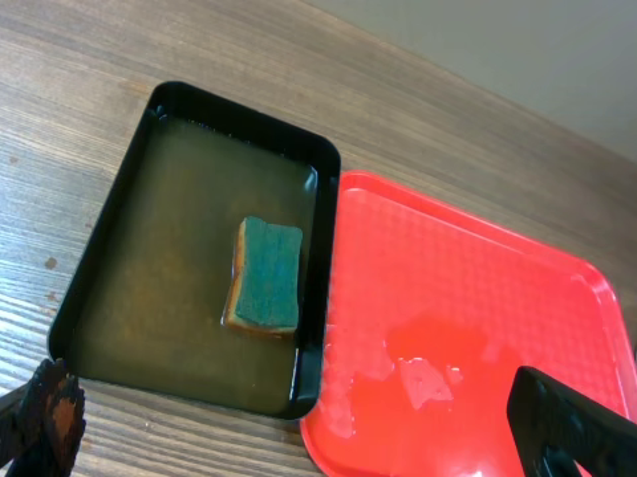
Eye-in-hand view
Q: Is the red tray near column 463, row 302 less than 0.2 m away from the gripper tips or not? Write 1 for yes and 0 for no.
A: 0
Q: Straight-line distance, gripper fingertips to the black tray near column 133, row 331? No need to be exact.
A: roughly 25 cm
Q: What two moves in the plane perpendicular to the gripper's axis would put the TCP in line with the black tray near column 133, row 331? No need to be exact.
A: 12 cm to the left, 13 cm down
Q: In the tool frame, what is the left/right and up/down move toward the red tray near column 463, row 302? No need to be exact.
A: 18 cm to the right, 19 cm down
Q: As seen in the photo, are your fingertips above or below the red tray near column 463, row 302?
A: below
